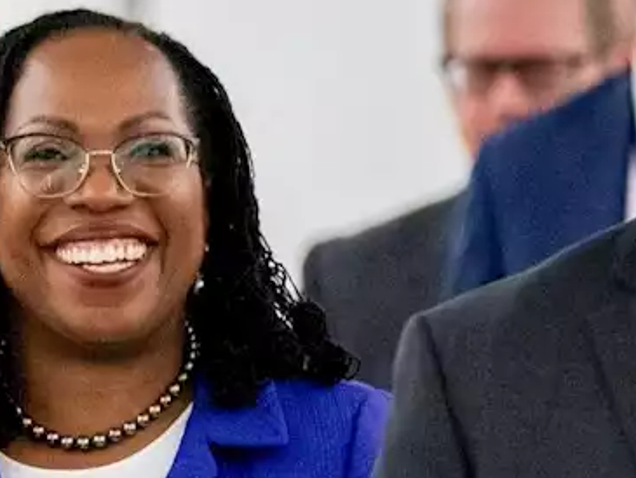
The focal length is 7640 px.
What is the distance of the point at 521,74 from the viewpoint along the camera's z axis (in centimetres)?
1344

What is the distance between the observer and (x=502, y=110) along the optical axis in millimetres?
13388

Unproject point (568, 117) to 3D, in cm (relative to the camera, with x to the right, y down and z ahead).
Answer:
(35, -17, 1068)

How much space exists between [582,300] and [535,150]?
11.1 ft

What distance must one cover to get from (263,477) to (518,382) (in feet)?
4.99

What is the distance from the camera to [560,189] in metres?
10.4

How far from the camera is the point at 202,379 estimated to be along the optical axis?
8.81 m

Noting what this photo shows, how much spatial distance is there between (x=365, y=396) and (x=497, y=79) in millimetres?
4533

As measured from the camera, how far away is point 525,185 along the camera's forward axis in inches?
409

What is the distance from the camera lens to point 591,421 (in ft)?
23.0

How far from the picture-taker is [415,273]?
37.5 feet

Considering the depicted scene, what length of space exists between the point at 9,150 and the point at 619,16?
437 centimetres

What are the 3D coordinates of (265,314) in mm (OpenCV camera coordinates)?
(-61, 89, 8947)

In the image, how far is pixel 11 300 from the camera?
353 inches

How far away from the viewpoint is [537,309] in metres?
7.17

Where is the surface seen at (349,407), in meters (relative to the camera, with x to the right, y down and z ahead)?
(0.04, 0.19, 8.85)
